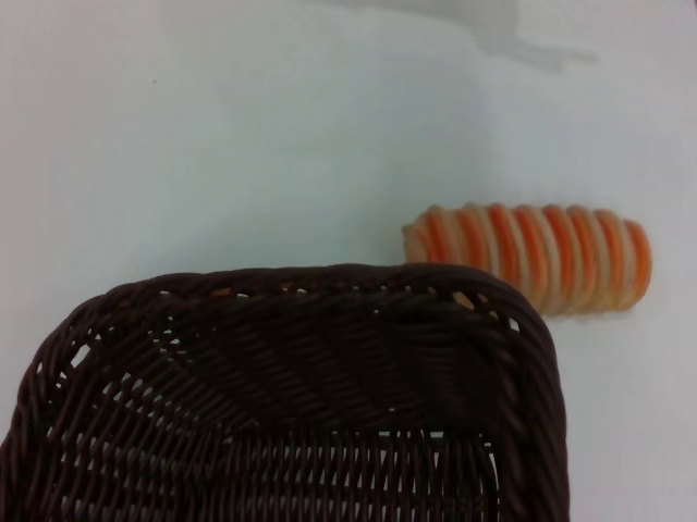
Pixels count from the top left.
z offset the spot at 465,196 from the bread at 529,257	5.7cm
the spot at 554,336 camera range	37.2cm
the spot at 369,126 range from camera	39.6cm
farther from camera (the spot at 521,157 vs the spot at 290,244)	the spot at 521,157
